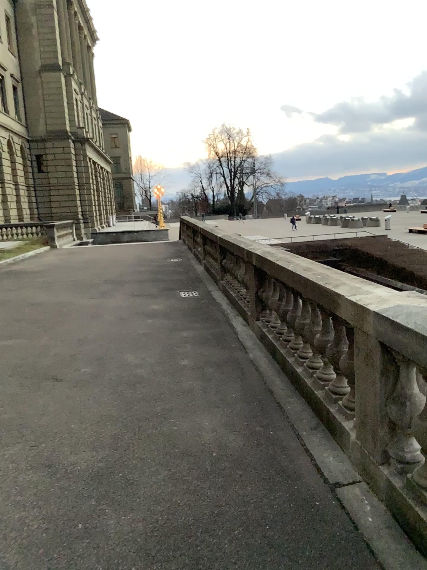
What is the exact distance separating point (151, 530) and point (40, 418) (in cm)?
168

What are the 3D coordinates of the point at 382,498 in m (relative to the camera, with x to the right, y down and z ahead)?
(0.88, 1.14, 2.46)

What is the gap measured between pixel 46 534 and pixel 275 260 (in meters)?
2.86

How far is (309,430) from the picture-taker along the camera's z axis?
340cm

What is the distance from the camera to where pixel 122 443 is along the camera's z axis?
3.33 metres

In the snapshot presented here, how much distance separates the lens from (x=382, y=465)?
2555mm

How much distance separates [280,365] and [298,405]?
871 mm

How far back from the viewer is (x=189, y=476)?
2.90 m

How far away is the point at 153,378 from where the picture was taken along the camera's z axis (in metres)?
4.52

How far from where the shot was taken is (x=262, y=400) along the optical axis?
3943mm

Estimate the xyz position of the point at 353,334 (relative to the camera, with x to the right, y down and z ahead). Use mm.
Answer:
(818, 320, 2746)

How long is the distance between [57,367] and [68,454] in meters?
1.80

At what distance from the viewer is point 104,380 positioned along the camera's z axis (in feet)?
14.7

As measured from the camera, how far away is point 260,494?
2693 millimetres

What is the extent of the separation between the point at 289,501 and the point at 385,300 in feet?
4.01

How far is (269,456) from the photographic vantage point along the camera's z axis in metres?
3.09

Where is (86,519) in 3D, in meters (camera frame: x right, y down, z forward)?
(-0.67, 1.28, 2.53)

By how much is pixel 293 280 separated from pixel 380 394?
1.53m
